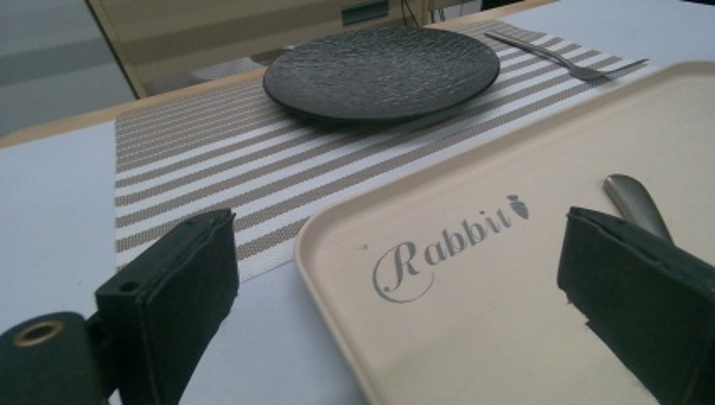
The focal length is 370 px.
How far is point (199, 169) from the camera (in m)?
0.264
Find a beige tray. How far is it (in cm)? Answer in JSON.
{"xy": [469, 336], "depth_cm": 15.0}
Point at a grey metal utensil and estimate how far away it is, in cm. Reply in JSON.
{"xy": [584, 73], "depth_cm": 33.1}
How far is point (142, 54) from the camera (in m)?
1.183
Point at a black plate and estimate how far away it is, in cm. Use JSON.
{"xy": [388, 71], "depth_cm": 35.0}
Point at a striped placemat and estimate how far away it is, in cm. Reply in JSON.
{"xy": [216, 152], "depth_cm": 28.0}
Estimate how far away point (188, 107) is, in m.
0.348
